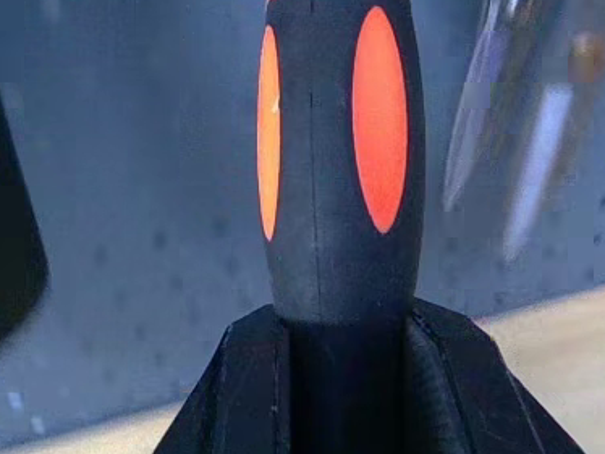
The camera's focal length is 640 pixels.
the screwdriver @ [342, 167] distance from lens ... 84 millimetres
nearest to cam (the surface at [359, 147]|the surface at [133, 314]) ... the surface at [359, 147]
lens-to-surface at [7, 428] distance ... 325 millimetres
closer: the surface at [332, 385] or the surface at [112, 349] ... the surface at [332, 385]
the surface at [290, 18]/the surface at [573, 294] closer to camera ... the surface at [290, 18]
